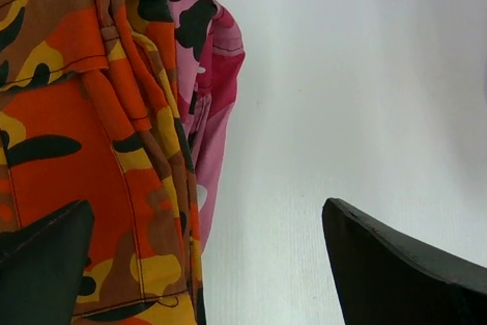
Based on this wrist cam shot, is the orange-patterned cloth located at x=22, y=75 left of where the TCP is now? Return a boolean.
=> true
How far past the fingertips, in the pointing direction, is the orange-patterned cloth located at x=22, y=75?
=> 12.1 cm
